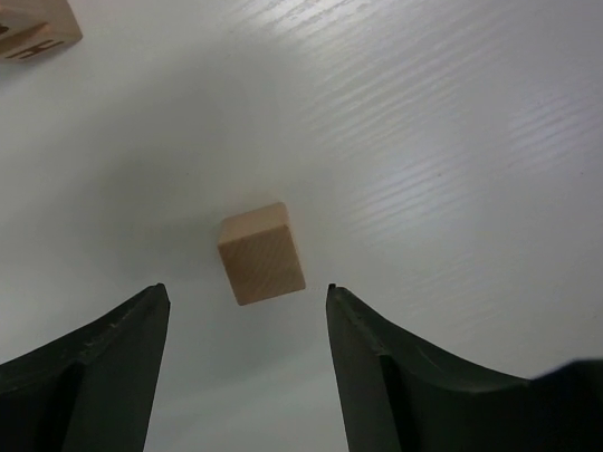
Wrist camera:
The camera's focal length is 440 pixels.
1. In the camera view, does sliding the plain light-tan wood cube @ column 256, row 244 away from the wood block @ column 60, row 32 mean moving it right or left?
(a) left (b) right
(b)
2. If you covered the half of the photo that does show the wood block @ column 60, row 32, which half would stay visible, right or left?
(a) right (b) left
(a)
